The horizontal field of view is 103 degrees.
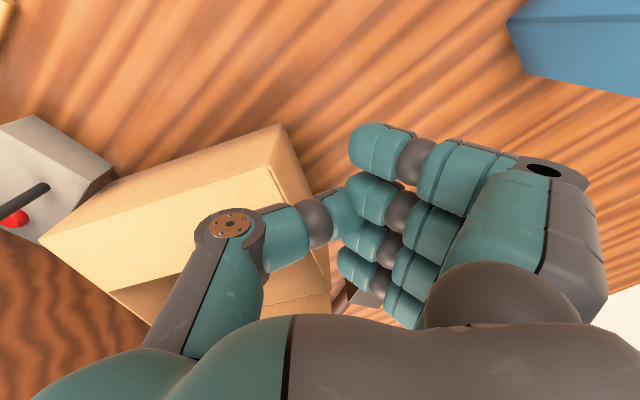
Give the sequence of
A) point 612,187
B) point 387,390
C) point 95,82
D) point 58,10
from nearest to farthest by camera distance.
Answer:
point 387,390 < point 58,10 < point 95,82 < point 612,187

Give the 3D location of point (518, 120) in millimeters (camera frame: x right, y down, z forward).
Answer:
(216, -86, 276)

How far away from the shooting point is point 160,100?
0.252 meters

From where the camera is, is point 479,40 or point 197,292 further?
point 479,40

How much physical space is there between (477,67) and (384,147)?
0.207m

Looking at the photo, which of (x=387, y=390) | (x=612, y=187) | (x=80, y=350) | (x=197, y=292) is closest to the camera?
(x=387, y=390)

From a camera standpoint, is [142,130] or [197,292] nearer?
[197,292]

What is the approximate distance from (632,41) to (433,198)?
160 mm

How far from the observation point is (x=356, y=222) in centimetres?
14.5

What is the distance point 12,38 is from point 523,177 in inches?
15.00

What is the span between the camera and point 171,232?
217 mm

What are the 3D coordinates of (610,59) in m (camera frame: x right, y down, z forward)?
(0.184, -0.089, 0.161)

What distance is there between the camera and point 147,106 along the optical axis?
0.254 meters

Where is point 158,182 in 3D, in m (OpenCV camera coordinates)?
(-0.150, -0.016, 0.236)

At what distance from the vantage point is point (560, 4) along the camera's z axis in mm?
183

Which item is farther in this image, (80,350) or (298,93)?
(80,350)

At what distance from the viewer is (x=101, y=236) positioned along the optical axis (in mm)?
217

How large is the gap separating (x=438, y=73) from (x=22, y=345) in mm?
483

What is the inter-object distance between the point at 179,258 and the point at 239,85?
17.4cm

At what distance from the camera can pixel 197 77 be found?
0.241m

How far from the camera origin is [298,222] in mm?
125

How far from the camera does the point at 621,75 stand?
0.162 meters

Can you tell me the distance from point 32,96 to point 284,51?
0.249m
